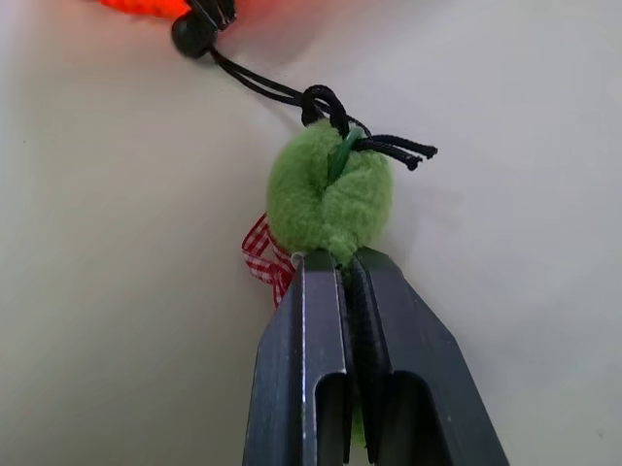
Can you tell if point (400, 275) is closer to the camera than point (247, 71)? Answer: yes
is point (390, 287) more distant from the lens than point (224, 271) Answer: no
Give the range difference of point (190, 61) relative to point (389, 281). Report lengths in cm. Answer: 7.4 centimeters
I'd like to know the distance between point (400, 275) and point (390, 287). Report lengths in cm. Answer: 0.7 centimeters
